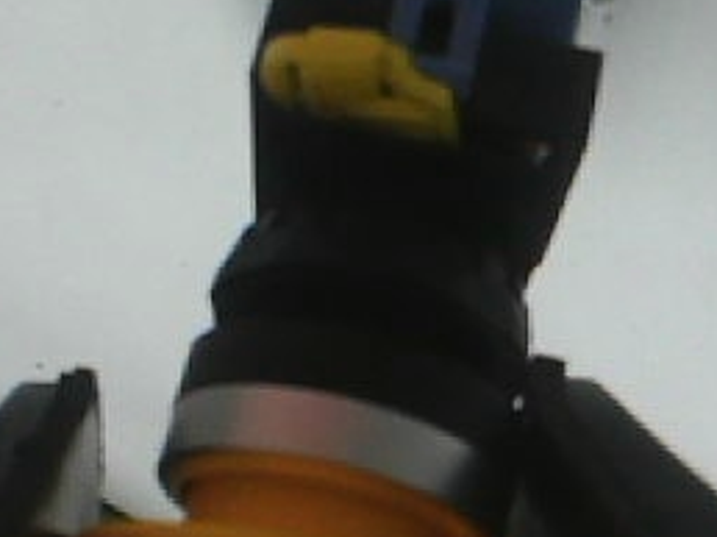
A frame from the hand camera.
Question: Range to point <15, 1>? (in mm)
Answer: ~180 mm.

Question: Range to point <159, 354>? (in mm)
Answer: ~223 mm.

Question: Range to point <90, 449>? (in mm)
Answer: ~122 mm.

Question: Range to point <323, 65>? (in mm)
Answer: ~109 mm.

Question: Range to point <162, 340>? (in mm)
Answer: ~221 mm.

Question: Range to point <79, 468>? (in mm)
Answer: ~118 mm.

